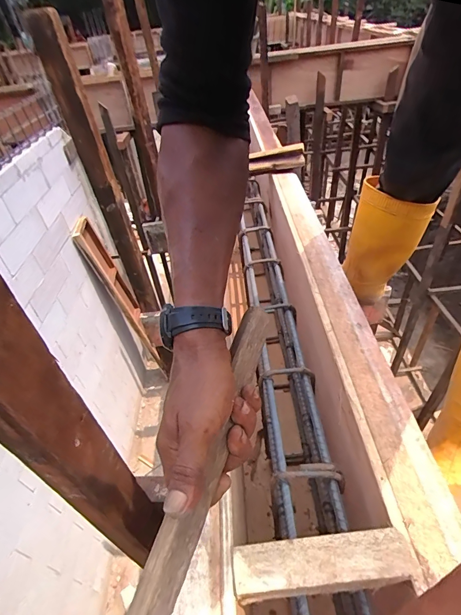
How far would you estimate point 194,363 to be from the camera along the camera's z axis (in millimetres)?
265

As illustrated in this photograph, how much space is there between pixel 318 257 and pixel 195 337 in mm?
443

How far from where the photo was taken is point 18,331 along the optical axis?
0.976ft

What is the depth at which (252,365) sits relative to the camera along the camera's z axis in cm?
31.5

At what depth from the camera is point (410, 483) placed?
0.35 m

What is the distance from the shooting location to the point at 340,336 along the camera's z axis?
50.4 cm

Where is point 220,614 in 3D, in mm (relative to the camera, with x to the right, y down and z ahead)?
(-9, 261, 290)

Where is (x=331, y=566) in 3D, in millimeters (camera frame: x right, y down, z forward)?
(87, 223, 294)

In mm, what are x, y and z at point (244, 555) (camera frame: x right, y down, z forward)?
(13, 225, 308)

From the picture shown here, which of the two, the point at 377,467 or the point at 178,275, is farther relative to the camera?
the point at 377,467

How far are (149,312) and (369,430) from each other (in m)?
0.75

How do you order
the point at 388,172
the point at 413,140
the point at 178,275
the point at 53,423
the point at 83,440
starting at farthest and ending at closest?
the point at 388,172
the point at 413,140
the point at 83,440
the point at 53,423
the point at 178,275

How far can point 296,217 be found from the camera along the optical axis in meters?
0.76

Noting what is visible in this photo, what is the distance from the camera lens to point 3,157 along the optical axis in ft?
6.80

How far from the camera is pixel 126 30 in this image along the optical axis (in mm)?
1036

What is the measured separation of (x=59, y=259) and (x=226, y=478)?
268.3 cm

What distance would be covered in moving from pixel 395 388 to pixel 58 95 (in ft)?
2.50

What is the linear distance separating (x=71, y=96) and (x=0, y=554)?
6.911 feet

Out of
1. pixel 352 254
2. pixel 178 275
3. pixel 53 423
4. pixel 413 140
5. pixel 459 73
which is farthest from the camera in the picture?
pixel 352 254

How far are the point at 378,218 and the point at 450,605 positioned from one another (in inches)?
28.49

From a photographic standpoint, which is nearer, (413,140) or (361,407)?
(361,407)

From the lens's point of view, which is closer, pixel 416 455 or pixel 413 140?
pixel 416 455

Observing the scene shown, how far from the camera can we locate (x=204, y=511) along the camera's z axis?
25.0cm
